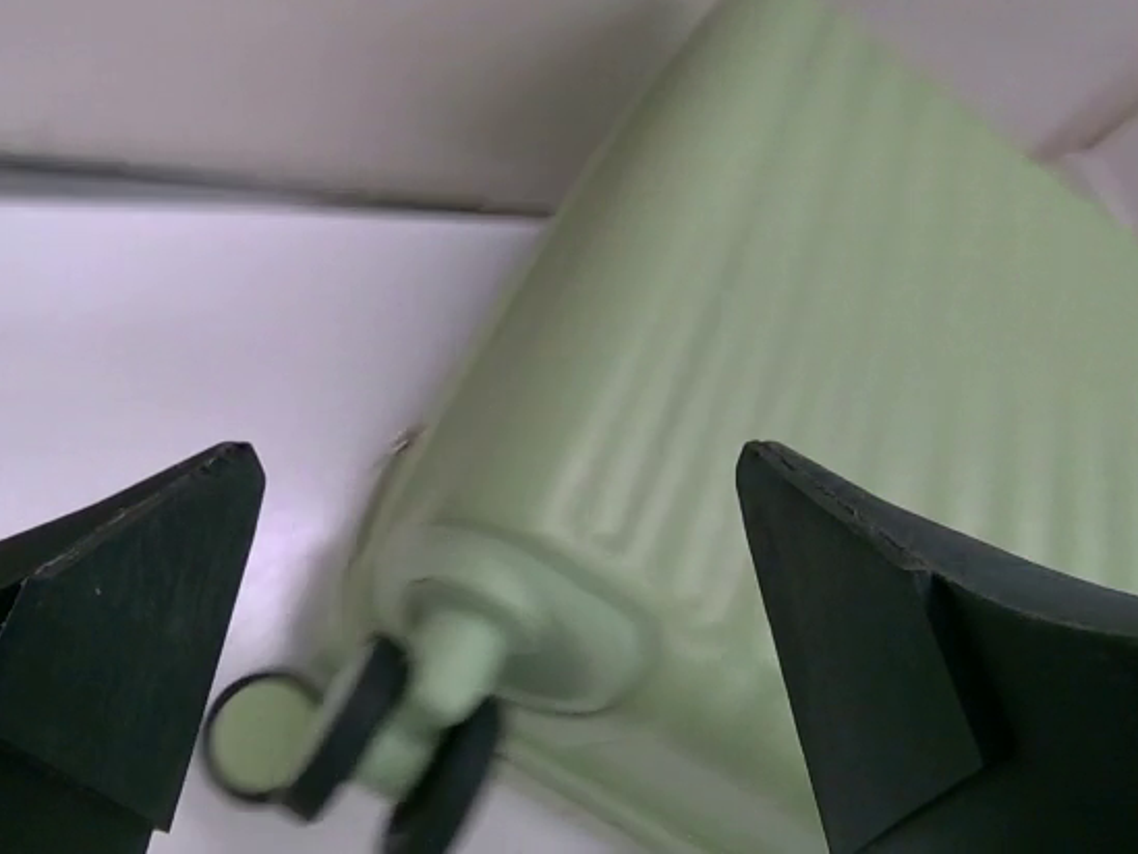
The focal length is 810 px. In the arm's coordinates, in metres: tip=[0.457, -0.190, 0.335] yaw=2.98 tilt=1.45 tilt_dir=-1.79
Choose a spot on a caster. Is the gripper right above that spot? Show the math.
Caster: pixel (266, 730)
Where the gripper would land: (256, 694)
Offset right in the picture: about 0.008 m
Offset up in the picture: about -0.015 m
Picture right, in the arm's axes = (cos(yaw), sin(yaw)) = (cos(2.98), sin(2.98)) = (-0.987, 0.161)
Picture up, in the arm's axes = (-sin(yaw), cos(yaw)) = (-0.161, -0.987)
Move = offset right * picture right + offset up * picture up = 0.008 * (-0.987, 0.161) + (-0.015) * (-0.161, -0.987) = (-0.005, 0.016) m
Goal = tip + move = (0.457, -0.190) + (-0.005, 0.016) = (0.452, -0.174) m
Length of the move = sqrt((-0.005)^2 + 0.016^2) = 0.017 m
Lined up (within 0.02 m)? 0.017 < 0.02, so yes
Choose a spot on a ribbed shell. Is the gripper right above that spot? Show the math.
Ribbed shell: pixel (834, 274)
Where the gripper would land: (256, 694)
Offset right in the picture: about 0.187 m
Offset up in the picture: about 0.143 m
Picture right, in the arm's axes = (cos(yaw), sin(yaw)) = (cos(2.98), sin(2.98)) = (-0.987, 0.161)
Picture up, in the arm's axes = (-sin(yaw), cos(yaw)) = (-0.161, -0.987)
Move = offset right * picture right + offset up * picture up = 0.187 * (-0.987, 0.161) + 0.143 * (-0.161, -0.987) = (-0.208, -0.111) m
Goal = tip + move = (0.457, -0.190) + (-0.208, -0.111) = (0.249, -0.301) m
Length of the move = sqrt((-0.208)^2 + (-0.111)^2) = 0.236 m
Lined up (within 0.02 m)? 0.236 >= 0.02, so no
